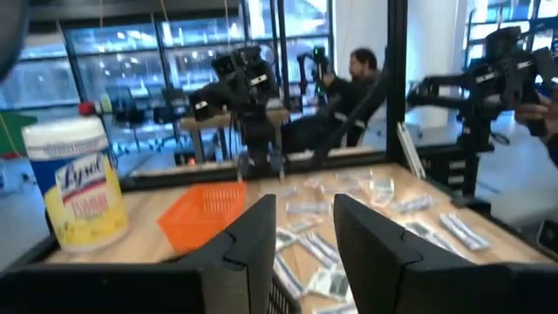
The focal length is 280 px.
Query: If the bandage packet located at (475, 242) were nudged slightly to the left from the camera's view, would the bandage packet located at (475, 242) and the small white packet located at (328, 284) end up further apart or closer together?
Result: closer together
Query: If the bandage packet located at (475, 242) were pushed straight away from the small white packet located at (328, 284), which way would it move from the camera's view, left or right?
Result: right
